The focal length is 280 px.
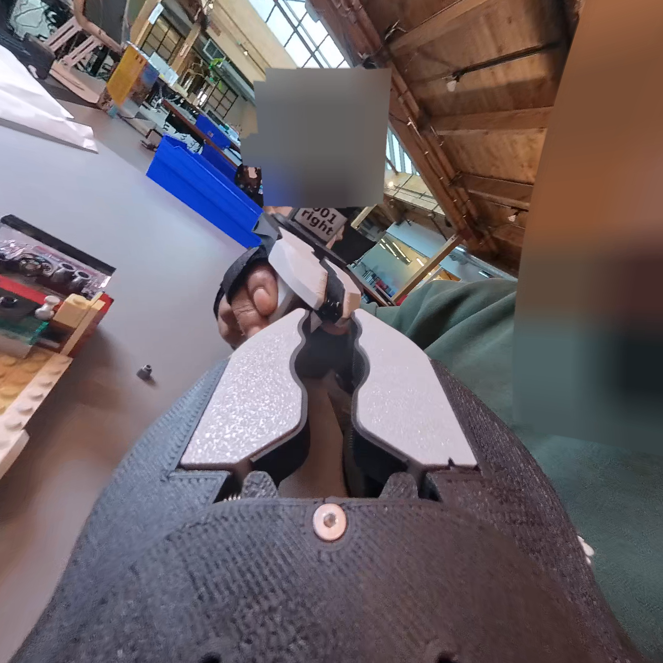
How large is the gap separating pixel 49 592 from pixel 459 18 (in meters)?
4.389

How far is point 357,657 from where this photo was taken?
3.7 cm

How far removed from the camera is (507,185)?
4.537 metres

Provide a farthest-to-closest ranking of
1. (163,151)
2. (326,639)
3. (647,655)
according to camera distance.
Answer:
1. (163,151)
2. (647,655)
3. (326,639)

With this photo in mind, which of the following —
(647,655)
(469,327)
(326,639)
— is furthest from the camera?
(469,327)

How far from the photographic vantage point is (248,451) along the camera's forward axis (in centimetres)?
6.5

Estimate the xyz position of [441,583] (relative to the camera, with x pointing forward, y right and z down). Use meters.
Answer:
(0.043, 0.017, 0.039)

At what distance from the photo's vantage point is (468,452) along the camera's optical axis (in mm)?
66

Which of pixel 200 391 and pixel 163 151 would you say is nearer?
pixel 200 391

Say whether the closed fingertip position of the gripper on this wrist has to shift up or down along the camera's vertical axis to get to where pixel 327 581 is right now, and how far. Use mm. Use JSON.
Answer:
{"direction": "down", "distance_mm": 48}

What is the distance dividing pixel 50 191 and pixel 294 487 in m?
0.376

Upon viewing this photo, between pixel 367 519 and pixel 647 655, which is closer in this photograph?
pixel 367 519

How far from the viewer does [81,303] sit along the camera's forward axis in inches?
5.45

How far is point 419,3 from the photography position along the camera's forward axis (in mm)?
3273

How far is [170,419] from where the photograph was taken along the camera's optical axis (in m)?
0.073

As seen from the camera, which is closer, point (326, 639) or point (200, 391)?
point (326, 639)

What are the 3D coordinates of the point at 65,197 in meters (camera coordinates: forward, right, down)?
(0.296, -0.283, -0.143)

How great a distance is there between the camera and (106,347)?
0.647 ft

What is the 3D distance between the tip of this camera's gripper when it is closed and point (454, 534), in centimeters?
10.8

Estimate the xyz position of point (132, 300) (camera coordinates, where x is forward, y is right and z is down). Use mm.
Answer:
(251, -179, -28)

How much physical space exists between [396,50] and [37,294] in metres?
5.508

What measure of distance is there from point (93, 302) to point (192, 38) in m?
7.514

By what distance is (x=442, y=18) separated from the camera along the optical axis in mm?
2957

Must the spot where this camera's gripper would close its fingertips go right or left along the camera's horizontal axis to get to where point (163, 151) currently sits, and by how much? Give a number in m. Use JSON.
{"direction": "left", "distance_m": 0.365}

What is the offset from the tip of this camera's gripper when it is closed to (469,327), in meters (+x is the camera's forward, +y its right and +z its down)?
(0.160, 0.151, 0.005)

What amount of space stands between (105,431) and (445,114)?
5872 millimetres

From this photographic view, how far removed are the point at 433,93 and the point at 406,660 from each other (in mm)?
5811
